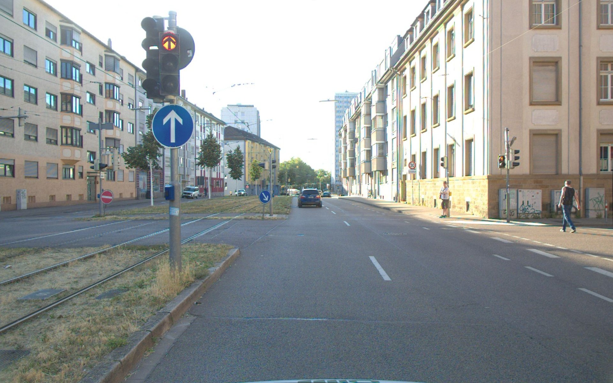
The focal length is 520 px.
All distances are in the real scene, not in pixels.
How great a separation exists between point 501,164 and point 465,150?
18.1 ft

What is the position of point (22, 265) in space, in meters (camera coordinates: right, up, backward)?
(-5.67, -1.44, -10.11)

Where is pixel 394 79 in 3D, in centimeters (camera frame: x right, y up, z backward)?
(790, 980, -4889)

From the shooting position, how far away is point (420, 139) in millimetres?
38703

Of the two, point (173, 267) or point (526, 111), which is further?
point (526, 111)

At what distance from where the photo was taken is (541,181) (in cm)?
2514

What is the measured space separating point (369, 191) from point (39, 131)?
117ft

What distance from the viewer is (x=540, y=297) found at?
741 cm

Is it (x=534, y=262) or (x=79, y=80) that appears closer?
(x=534, y=262)

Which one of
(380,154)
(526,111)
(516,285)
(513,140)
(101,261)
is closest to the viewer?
(516,285)

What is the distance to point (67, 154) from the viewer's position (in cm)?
4486

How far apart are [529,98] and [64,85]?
37816 millimetres

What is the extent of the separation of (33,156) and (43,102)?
14.9 ft

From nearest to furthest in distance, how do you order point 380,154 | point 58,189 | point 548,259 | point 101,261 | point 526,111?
point 101,261, point 548,259, point 526,111, point 58,189, point 380,154

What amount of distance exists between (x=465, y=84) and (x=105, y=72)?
4021 cm

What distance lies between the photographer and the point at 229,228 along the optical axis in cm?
1846

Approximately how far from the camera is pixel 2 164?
3600 centimetres

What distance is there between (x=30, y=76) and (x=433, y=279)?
1586 inches

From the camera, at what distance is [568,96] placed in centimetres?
2525

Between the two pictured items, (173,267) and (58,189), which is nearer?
(173,267)

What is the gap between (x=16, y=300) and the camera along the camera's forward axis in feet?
21.9

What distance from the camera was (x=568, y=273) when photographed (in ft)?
31.1

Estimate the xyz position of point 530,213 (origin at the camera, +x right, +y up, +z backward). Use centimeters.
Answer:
(1051, -112, -2479)
